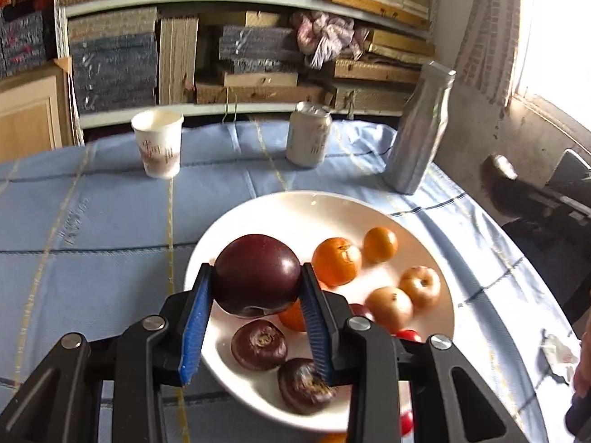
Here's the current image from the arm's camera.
Would you mind estimating how wide the smooth dark red plum at x=256, y=273 is (metres)? -> about 0.037 m
Locate the blue checked tabletop and estimate the distance from the camera (metres). -> x=56, y=221, 0.298 m
